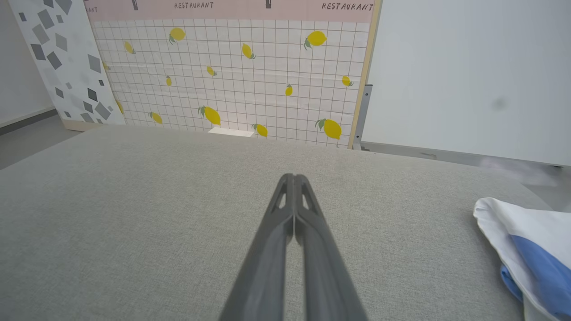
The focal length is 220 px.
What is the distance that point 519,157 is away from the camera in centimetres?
96.7

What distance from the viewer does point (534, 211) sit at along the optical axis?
296 millimetres

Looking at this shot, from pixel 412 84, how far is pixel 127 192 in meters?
1.027

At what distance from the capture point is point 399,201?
0.337m

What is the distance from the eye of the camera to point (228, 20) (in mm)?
844

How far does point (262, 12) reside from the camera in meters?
0.807

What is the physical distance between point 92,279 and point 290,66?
852 mm

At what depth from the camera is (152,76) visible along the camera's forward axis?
1038 millimetres

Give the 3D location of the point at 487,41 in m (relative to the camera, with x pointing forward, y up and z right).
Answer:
(0.782, 0.439, 0.738)

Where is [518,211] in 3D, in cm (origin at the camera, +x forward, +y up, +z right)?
(28.1, -6.8, 30.5)

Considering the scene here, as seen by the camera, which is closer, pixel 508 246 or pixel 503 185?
pixel 508 246

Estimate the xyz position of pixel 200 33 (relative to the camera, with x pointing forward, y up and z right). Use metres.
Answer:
(0.890, 0.521, -0.350)

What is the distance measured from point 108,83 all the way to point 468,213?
1.513m

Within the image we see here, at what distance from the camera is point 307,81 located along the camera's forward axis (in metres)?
0.890

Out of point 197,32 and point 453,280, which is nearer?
point 453,280

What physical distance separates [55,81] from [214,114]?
3.305 ft

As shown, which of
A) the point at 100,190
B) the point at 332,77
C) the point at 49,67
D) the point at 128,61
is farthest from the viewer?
the point at 49,67

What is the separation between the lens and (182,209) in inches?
12.27

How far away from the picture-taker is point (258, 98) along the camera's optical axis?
0.976 m

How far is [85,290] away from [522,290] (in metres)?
0.456

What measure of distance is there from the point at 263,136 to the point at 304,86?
0.994 feet

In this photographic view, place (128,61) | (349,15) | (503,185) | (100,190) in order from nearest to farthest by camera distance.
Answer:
(100,190)
(503,185)
(349,15)
(128,61)
